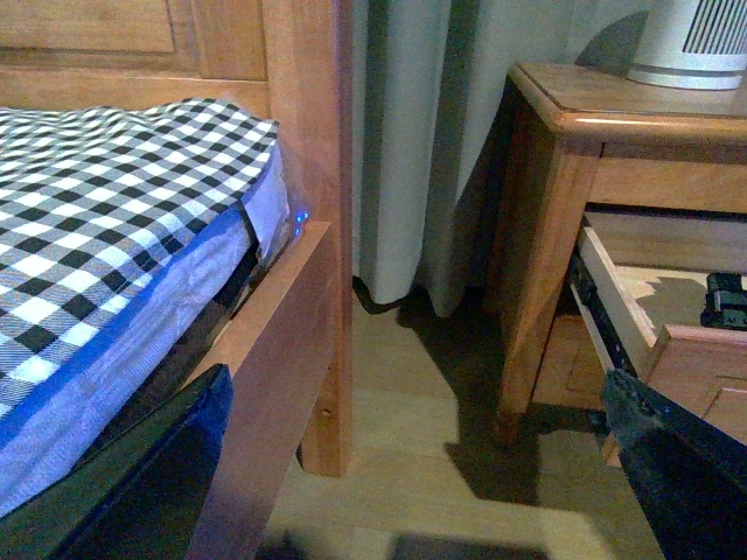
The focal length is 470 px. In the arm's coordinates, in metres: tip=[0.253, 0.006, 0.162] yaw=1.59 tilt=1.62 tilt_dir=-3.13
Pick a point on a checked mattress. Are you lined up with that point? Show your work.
Checked mattress: pixel (105, 210)
Spot straight below the gripper: below the picture
Gap right in the picture ≈ -0.136 m
Gap up in the picture ≈ 0.135 m
Picture right, in the arm's axes = (cos(yaw), sin(yaw)) = (cos(1.59), sin(1.59)) = (-0.019, 1.000)
Picture up, in the arm's axes = (-sin(yaw), cos(yaw)) = (-1.000, -0.019)
Move = gap right × picture right + gap up × picture up = -0.136 × (-0.019, 1.000) + 0.135 × (-1.000, -0.019) = (-0.132, -0.139) m
New position = tip + move = (0.253, 0.006) + (-0.132, -0.139) = (0.121, -0.133) m
Length of the move = √((-0.132)² + (-0.139)²) = 0.192 m
Lined up (within 0.02 m)? 0.192 ≥ 0.02, so no
